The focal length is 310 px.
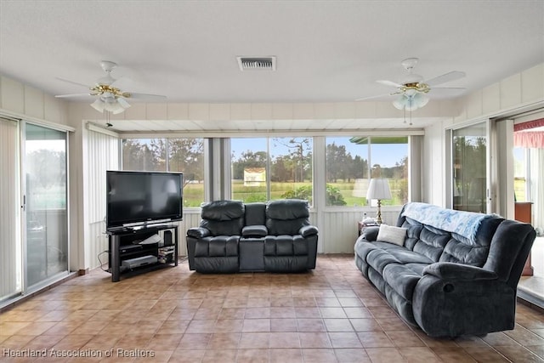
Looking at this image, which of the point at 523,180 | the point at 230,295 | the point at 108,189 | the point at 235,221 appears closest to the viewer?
the point at 230,295

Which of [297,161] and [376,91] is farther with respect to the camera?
[297,161]

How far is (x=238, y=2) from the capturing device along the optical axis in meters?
1.96

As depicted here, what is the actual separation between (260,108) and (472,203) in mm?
3275

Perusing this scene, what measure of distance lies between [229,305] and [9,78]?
11.3 ft

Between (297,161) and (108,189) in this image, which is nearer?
(108,189)

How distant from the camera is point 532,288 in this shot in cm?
348

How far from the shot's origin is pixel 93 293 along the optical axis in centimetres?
373

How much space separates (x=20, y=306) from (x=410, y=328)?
4.00 meters

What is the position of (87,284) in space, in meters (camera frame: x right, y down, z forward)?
(-2.41, 1.35, 4.07)

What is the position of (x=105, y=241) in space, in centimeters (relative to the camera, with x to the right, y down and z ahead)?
(-273, 98, 509)

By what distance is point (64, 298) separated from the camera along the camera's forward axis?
3576mm

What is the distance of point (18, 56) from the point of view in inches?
111

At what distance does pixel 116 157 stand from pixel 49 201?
62.3 inches

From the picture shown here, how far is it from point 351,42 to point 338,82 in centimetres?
111

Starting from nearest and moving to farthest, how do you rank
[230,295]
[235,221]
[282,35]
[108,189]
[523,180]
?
[282,35] < [230,295] < [108,189] < [235,221] < [523,180]

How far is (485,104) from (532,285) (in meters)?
2.21

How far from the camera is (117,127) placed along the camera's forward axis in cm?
507

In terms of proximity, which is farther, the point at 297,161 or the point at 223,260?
the point at 297,161

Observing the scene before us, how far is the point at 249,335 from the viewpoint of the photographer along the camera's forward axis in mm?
2668

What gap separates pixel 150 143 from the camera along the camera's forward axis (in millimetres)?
5641

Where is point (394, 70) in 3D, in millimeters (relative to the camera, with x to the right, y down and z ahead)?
(1265, -1147, 3199)

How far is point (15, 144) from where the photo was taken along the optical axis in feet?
11.6
